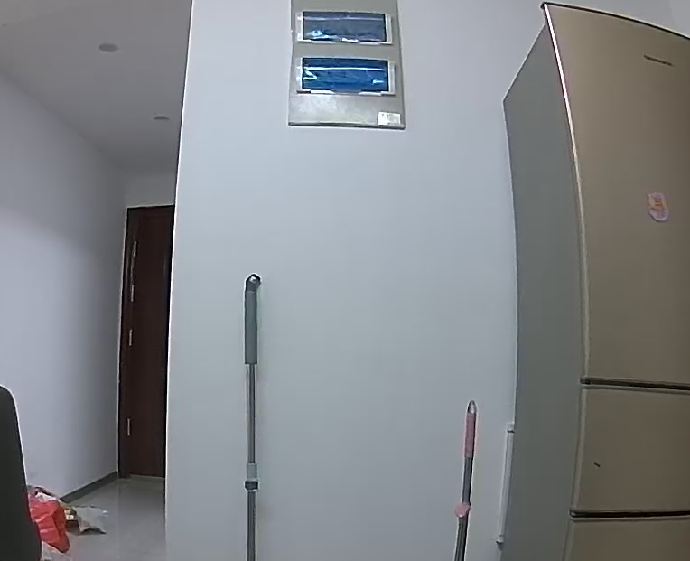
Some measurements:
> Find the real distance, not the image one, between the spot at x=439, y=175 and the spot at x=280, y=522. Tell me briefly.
~1.05 m
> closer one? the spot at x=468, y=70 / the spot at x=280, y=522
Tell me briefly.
That's the spot at x=280, y=522.
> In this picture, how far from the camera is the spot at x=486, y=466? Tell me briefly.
It's 1.41 m away.
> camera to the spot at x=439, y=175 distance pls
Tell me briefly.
I'd estimate 1.54 m.
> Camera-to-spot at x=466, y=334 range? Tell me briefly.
1.47 m, roughly.
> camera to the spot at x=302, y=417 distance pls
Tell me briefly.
Depth: 1.43 m.
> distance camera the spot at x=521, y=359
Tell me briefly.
Looks like 1.41 m.
